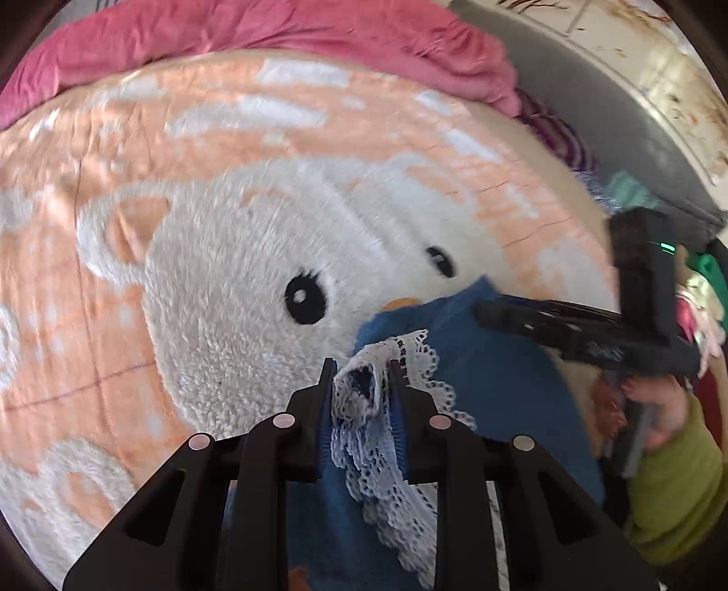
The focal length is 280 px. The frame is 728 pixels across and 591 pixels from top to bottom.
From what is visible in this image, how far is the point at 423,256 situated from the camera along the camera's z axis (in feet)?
0.679

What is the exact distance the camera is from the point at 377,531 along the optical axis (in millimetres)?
96

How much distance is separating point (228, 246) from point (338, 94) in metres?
0.304

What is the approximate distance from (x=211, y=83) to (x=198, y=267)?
30.9cm

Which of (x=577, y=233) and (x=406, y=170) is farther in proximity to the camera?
(x=577, y=233)

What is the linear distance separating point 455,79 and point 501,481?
87.5 cm

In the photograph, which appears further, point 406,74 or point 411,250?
point 406,74

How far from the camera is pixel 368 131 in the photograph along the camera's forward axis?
277mm

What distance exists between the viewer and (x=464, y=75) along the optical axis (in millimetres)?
575

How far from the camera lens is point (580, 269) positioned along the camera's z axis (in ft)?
1.024

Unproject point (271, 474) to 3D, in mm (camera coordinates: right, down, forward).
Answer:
(-21, 42, 55)

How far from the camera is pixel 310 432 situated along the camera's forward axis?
7.5cm

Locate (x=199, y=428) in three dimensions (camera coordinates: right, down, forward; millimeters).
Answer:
(-72, 57, 100)

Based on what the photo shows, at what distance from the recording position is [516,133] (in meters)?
0.642

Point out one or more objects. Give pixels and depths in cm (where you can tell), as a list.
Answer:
- bed [136,282]: 11.8 cm
- pink quilt [255,36]
- denim pants [500,390]

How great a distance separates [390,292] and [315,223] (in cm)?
6.9

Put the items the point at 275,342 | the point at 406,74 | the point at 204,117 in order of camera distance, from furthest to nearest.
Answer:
the point at 406,74
the point at 204,117
the point at 275,342

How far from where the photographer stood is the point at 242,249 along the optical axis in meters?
0.155
